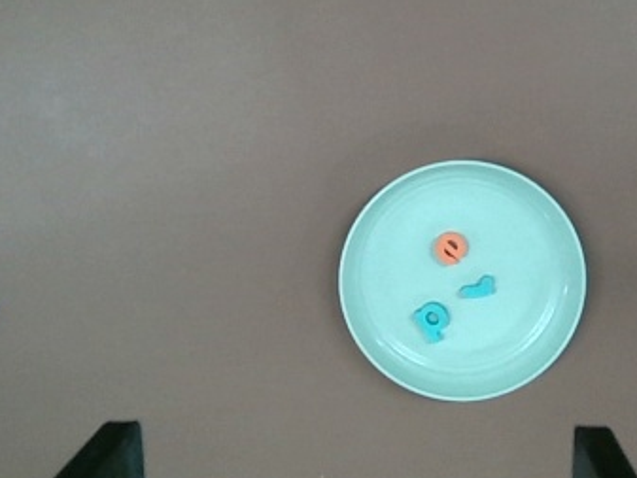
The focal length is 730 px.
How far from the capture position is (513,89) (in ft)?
1.875

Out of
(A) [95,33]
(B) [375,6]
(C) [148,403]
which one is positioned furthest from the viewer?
(C) [148,403]

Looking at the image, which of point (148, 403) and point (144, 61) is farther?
point (148, 403)

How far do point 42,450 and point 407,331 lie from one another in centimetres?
33.8

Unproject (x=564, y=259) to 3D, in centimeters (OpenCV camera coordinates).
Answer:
(19.9, 1.7, 57.7)

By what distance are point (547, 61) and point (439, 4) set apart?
9.8cm

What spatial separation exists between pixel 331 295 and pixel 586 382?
0.228 m

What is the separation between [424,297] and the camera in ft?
2.001

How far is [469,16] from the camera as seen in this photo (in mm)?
566

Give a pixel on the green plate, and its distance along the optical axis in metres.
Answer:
[513,231], 0.587 metres

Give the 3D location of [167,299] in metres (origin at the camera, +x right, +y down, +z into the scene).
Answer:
(-0.126, 0.050, 0.647)

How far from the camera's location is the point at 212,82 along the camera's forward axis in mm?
607

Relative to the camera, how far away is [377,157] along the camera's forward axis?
0.598 m

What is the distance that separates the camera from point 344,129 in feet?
1.962

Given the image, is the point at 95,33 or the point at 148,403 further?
the point at 148,403

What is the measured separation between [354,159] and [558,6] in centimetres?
20.6

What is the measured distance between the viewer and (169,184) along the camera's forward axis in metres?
0.628

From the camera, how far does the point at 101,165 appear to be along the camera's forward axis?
63.4 cm
